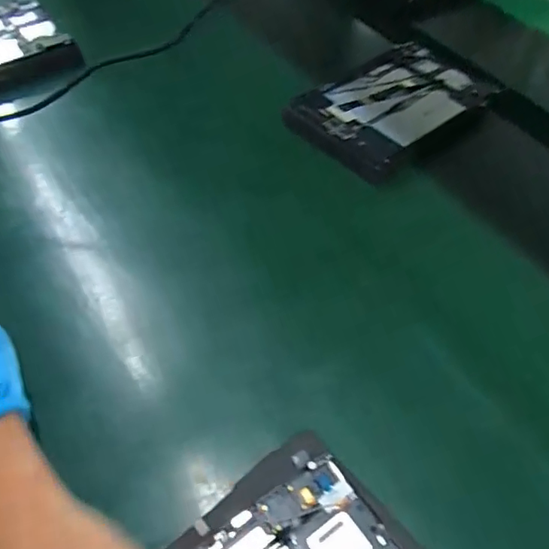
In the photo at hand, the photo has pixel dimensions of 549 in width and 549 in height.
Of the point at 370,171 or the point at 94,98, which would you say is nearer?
the point at 370,171

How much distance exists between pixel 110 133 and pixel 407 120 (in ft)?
1.31

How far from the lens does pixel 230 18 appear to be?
1.09 m

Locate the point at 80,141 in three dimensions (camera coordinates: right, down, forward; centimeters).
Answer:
(-26.9, -18.2, 69.5)

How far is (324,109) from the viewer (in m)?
0.59

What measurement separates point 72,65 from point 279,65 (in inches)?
14.25

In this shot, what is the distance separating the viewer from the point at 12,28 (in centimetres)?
67.0

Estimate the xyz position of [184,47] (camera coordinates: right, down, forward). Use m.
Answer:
(-0.204, -0.508, 1.144)

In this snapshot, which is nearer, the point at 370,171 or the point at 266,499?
the point at 266,499

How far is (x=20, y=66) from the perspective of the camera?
63.4cm

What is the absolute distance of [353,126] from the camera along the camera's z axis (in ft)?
1.91

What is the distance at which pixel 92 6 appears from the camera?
0.88 m

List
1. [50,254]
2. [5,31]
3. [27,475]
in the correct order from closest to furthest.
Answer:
1. [27,475]
2. [50,254]
3. [5,31]

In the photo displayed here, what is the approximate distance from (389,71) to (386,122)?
10.5cm

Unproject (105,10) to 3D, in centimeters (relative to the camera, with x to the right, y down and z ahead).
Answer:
(-29.6, -46.0, 88.7)

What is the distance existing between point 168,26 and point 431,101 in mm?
623

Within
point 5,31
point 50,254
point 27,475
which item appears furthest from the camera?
point 5,31

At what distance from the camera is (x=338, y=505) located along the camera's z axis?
326 millimetres

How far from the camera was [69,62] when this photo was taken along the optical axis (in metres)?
0.66

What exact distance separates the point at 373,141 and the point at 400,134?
0.04 metres

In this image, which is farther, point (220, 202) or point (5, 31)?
point (5, 31)

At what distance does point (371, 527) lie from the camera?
319 mm

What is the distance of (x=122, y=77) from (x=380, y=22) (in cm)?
46.2
